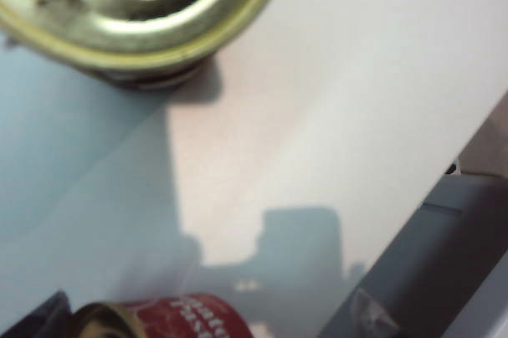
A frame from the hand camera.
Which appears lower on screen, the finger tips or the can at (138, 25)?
The finger tips are lower in the camera image.
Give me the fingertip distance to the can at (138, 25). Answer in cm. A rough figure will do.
7 cm, roughly.
